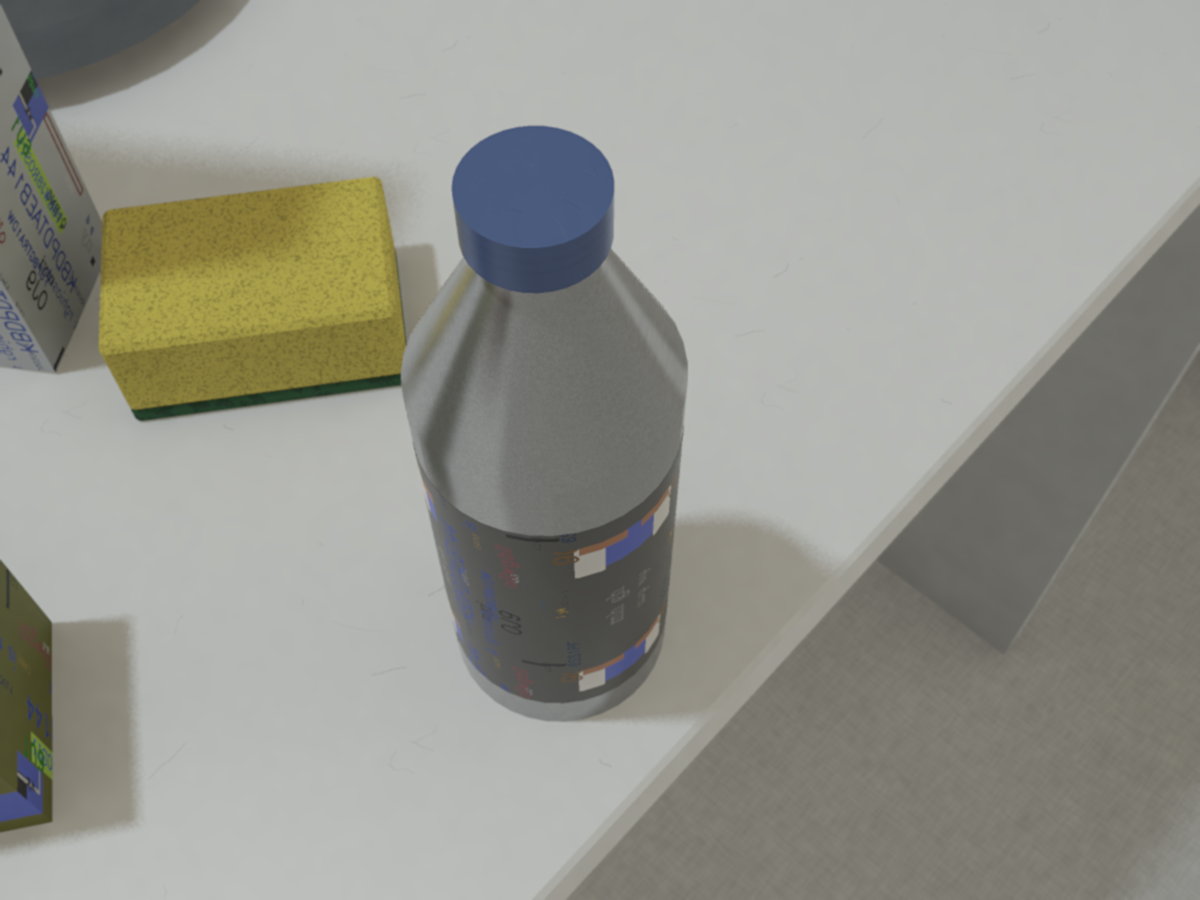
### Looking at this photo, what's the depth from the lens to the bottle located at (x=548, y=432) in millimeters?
The z-distance from the camera to the bottle located at (x=548, y=432) is 278 millimeters.

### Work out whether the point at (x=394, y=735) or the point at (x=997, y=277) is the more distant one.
Looking at the point at (x=394, y=735) and the point at (x=997, y=277), the one further back is the point at (x=997, y=277).

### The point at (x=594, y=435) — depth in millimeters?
The point at (x=594, y=435) has a depth from the camera of 281 millimeters.

